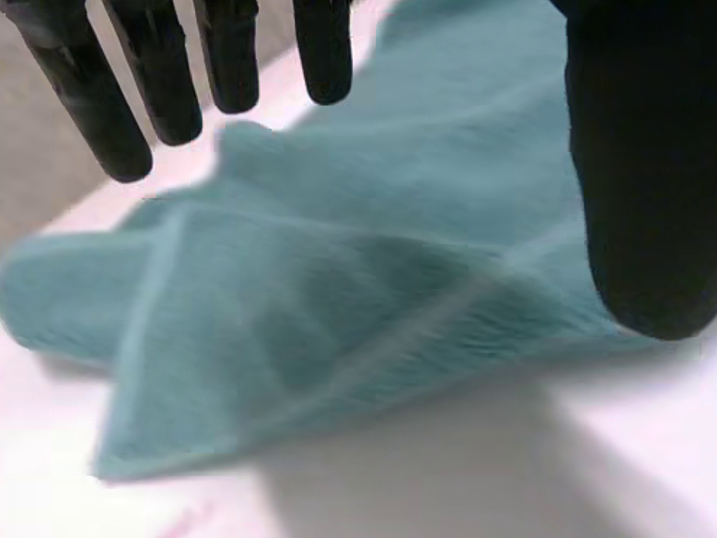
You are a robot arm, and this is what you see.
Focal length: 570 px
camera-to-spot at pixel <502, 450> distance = 18 cm
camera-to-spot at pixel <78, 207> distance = 66 cm
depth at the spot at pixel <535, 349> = 20 cm
